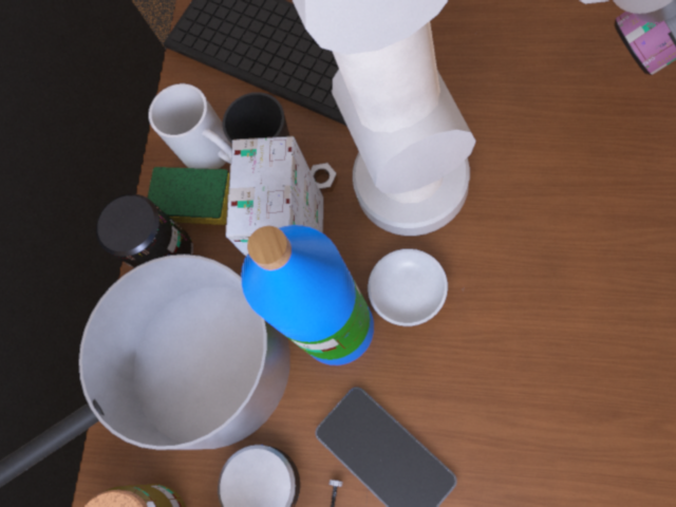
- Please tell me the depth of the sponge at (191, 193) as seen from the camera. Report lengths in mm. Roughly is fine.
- Around 840 mm
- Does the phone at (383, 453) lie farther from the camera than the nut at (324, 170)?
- No
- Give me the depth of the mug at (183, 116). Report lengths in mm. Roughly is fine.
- Around 864 mm
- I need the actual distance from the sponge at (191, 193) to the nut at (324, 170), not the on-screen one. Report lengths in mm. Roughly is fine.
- Around 168 mm
